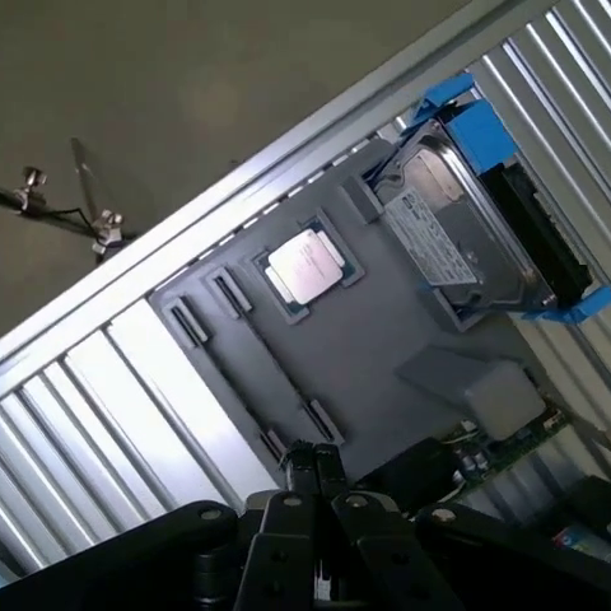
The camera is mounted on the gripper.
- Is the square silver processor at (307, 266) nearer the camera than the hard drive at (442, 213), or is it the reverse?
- the hard drive
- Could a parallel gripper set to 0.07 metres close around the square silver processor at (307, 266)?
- yes
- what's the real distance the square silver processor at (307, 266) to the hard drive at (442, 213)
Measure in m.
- 0.113 metres
